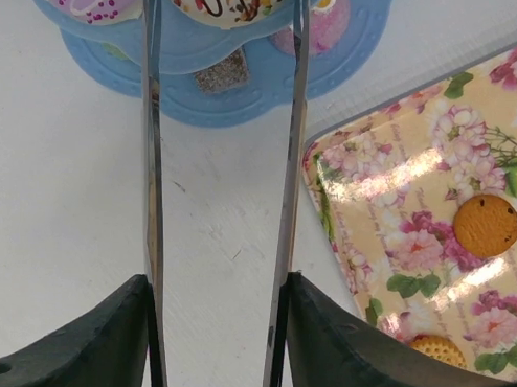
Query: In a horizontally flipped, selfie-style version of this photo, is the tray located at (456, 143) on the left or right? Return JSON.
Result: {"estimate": "left"}
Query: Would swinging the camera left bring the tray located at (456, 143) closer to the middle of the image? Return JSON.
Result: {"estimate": "no"}
